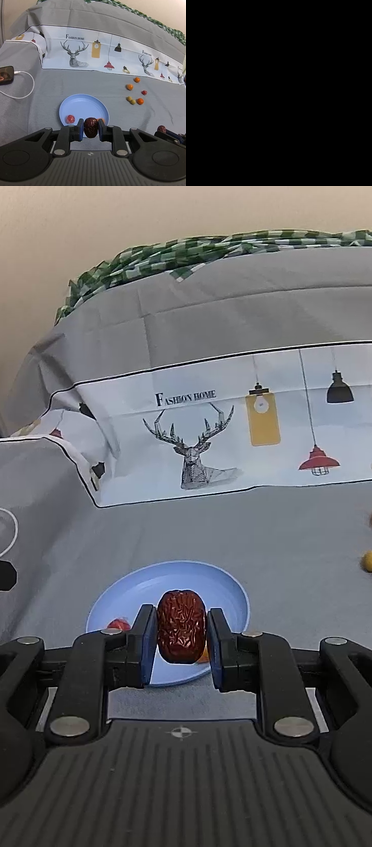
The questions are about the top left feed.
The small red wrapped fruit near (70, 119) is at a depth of 0.371 m.
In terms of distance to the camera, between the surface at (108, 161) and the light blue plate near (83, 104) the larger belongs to the light blue plate near (83, 104).
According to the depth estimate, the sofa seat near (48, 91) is 0.463 m from the camera.
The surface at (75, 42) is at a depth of 0.644 m.
